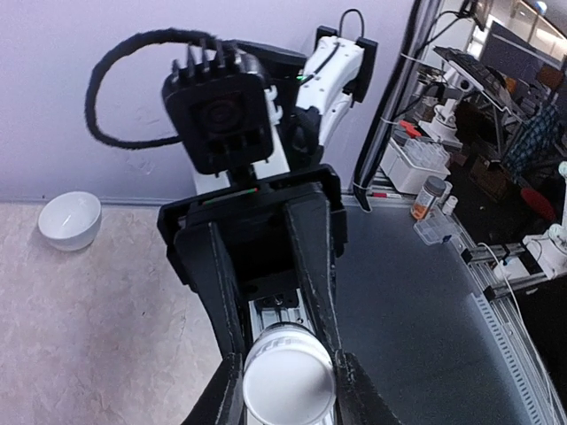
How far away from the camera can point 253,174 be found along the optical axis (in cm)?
16.2

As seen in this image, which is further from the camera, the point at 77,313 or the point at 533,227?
the point at 533,227

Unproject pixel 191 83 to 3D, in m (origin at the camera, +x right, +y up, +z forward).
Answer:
(-0.029, 0.041, 0.091)

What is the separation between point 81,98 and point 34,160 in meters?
0.205

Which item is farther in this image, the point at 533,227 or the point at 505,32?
the point at 505,32

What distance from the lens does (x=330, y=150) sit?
67.3cm

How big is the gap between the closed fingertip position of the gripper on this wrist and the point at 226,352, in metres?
0.030

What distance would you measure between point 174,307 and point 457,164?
3.398 meters

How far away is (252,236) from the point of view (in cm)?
15.2

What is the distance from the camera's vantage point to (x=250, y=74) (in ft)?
0.305

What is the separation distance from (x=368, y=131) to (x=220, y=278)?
0.606 metres

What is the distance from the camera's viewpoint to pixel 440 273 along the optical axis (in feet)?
1.984

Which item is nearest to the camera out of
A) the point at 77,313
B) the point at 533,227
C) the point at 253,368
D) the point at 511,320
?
the point at 253,368

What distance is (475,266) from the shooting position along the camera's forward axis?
63.9 centimetres

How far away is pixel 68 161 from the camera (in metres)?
0.562

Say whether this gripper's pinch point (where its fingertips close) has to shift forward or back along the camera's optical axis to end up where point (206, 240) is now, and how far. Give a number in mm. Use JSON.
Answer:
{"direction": "forward", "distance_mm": 40}

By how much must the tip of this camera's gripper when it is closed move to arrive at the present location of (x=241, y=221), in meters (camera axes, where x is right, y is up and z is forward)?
(-0.021, 0.047, 0.051)

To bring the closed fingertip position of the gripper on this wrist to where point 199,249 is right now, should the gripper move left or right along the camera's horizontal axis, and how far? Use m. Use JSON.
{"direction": "left", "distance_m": 0.038}

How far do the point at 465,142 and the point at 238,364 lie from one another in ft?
12.627

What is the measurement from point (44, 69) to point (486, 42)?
4252 mm

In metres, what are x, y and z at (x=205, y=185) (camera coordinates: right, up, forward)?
(-0.041, 0.015, 0.162)

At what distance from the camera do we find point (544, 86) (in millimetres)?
2330

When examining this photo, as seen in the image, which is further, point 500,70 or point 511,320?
point 500,70

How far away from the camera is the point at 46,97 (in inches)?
18.04

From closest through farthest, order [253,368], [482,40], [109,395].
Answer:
[253,368] → [109,395] → [482,40]

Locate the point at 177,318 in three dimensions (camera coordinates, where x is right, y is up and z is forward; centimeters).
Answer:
(-15.9, -15.7, 43.0)

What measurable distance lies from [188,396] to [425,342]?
0.389 meters
